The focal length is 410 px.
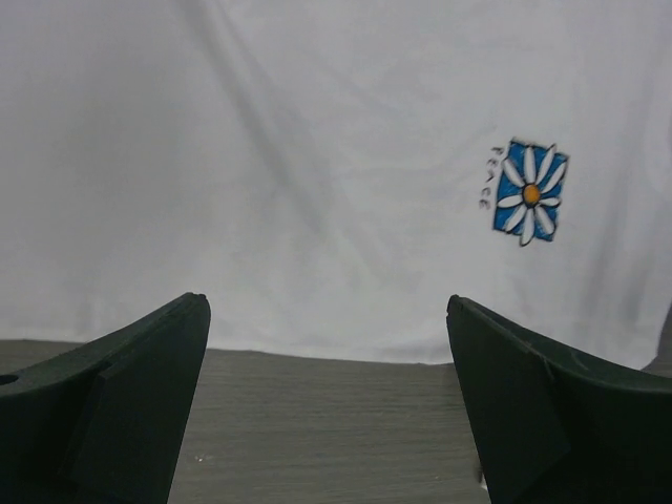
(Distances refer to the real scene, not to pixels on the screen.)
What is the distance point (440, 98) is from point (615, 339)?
30.6 centimetres

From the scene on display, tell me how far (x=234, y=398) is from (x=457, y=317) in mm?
198

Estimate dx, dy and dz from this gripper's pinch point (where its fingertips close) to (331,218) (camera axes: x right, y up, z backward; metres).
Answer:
(-0.001, 0.043, -0.135)

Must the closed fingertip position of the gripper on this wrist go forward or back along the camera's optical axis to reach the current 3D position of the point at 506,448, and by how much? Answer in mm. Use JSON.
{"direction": "back", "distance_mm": 48}

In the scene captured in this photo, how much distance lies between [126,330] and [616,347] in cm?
46.0

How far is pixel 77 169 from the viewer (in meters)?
0.228

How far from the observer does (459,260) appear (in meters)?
0.326

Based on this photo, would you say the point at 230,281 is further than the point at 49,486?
Yes

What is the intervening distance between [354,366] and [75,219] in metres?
0.208

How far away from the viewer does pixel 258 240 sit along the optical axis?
0.270 metres

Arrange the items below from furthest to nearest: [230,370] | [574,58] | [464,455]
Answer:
[464,455]
[574,58]
[230,370]

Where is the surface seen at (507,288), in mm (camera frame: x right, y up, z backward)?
(145, -29, -348)

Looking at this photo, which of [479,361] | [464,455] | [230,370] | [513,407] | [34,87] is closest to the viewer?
[513,407]

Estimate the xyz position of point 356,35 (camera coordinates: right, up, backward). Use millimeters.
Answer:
(13, 143, -268)

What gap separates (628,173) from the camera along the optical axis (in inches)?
14.77

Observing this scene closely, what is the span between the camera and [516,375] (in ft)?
0.312

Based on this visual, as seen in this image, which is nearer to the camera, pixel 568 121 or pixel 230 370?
pixel 230 370

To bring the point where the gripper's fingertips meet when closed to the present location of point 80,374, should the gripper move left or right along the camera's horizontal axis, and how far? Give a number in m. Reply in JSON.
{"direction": "left", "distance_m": 0.045}

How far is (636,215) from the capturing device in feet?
1.275

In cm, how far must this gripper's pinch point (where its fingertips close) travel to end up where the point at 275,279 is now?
13.4

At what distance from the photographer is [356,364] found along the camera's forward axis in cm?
31.1

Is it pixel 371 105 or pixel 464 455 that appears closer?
pixel 371 105

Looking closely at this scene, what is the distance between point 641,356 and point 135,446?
0.498m

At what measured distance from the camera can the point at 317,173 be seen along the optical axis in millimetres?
275

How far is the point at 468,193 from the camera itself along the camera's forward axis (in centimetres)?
31.8

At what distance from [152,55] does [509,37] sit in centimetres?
25.1

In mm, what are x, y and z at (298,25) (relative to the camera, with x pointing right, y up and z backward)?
(-24, 142, -255)
